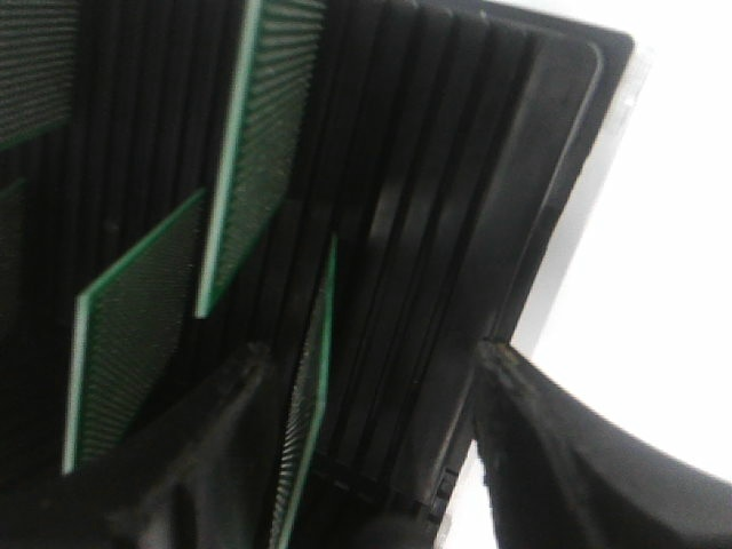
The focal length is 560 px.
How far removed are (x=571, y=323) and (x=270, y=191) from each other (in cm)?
10.2

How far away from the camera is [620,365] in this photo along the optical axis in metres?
0.172

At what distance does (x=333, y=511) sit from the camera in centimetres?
17.9

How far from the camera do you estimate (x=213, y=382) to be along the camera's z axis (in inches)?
3.89

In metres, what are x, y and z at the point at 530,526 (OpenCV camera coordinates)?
(0.026, 0.044, 0.089)

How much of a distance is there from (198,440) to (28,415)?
131 millimetres

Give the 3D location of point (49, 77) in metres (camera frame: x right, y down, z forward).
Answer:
(-0.096, -0.052, 0.171)

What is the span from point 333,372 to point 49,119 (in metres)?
0.119

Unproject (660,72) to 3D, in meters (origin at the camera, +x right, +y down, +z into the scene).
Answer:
(0.081, -0.049, 0.156)

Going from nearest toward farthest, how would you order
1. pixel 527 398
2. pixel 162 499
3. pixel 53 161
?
pixel 162 499, pixel 527 398, pixel 53 161

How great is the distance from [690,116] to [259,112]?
0.399ft

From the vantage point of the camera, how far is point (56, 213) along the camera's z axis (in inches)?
7.93

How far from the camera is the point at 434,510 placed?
18.1 cm

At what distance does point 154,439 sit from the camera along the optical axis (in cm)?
8.0

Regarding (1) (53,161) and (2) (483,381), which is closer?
(2) (483,381)

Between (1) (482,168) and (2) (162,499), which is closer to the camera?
(2) (162,499)

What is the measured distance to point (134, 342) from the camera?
0.144m

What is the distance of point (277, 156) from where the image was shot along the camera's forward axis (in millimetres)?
132

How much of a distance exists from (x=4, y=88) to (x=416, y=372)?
0.137 meters

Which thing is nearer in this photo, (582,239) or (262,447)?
(262,447)

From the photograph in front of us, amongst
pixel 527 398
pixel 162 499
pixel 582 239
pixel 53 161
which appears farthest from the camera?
pixel 53 161

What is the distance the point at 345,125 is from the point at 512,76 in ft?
0.150

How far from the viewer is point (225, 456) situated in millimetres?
87
